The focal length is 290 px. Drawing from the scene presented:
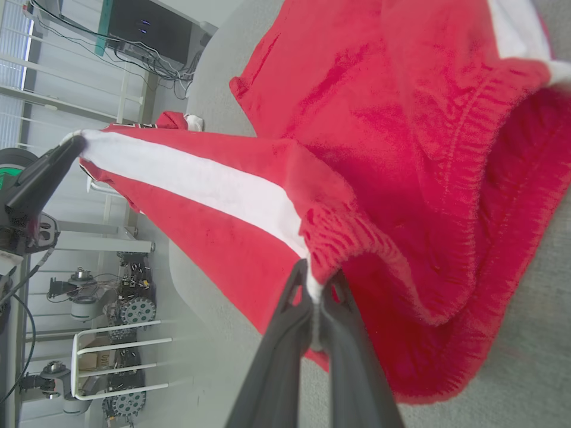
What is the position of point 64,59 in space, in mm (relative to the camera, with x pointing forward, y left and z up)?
(2362, 1643, 1153)

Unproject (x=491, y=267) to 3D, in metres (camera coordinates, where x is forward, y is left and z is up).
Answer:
(0.117, -0.089, -0.023)

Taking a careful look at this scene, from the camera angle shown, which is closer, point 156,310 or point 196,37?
point 196,37

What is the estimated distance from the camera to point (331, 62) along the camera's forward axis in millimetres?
205

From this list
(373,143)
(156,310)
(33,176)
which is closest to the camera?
(373,143)

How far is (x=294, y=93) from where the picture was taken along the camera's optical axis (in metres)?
0.238

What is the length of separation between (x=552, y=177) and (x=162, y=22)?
226.0 centimetres

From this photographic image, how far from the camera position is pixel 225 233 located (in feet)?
0.670

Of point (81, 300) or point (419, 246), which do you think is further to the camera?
point (81, 300)

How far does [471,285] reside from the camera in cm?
11.7

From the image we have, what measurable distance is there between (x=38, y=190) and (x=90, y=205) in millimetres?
2845

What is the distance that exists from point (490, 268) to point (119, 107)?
9.953 ft

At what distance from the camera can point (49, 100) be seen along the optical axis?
234.3 cm

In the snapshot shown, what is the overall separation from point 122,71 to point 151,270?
168.8cm

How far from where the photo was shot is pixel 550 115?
0.105 meters

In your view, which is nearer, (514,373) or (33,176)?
(514,373)

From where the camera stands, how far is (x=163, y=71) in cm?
199.2

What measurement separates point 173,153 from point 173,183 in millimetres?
22

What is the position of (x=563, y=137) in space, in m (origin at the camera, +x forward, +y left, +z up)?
(0.106, -0.108, 0.030)

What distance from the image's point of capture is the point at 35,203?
0.255m

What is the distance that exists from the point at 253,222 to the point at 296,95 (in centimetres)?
11.1

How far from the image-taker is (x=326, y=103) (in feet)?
0.679

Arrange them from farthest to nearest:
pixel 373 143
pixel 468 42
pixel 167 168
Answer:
1. pixel 167 168
2. pixel 373 143
3. pixel 468 42
